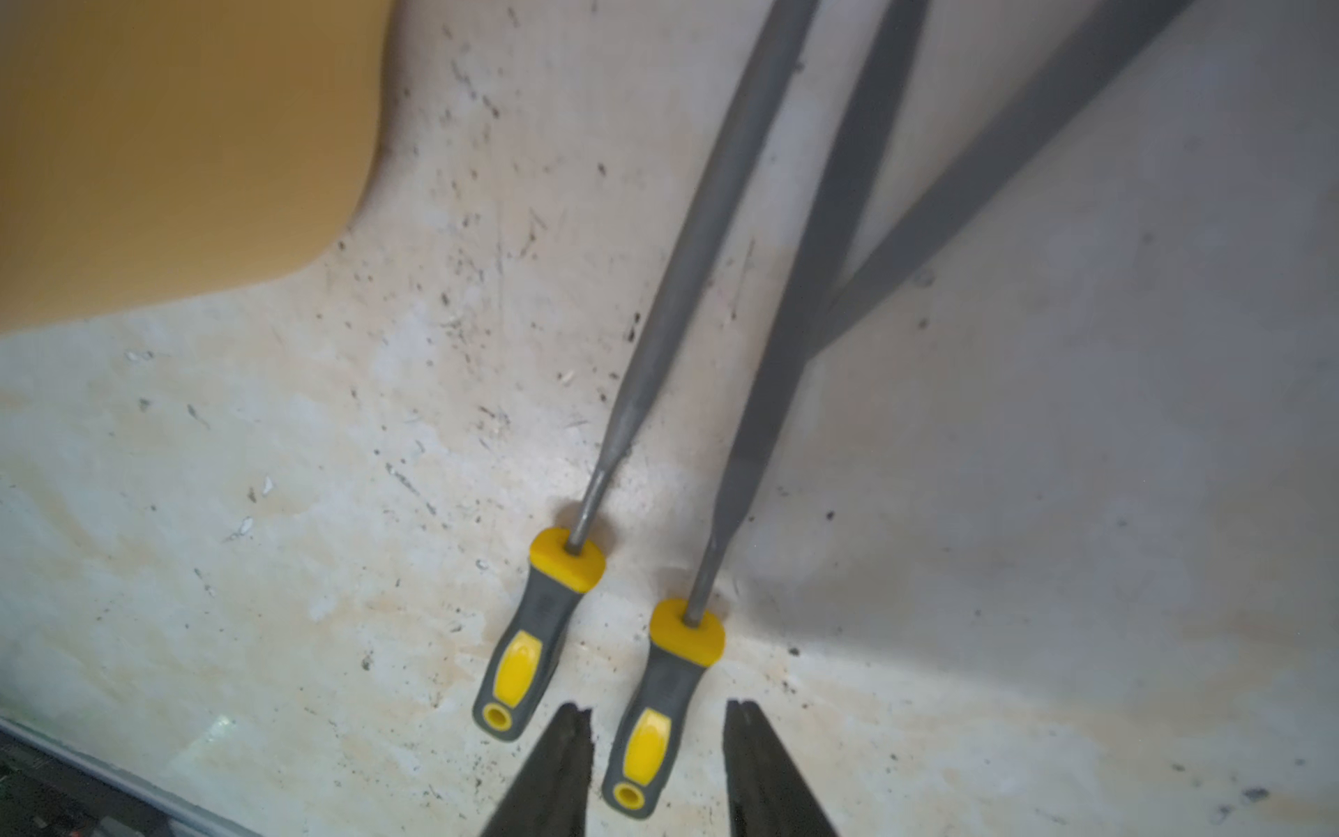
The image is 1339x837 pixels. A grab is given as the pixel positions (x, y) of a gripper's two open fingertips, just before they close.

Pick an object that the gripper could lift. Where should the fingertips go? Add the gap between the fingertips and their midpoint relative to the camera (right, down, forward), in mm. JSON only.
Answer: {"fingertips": [[483, 572], [610, 650]], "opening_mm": 36, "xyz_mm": [-28, 40, 116]}

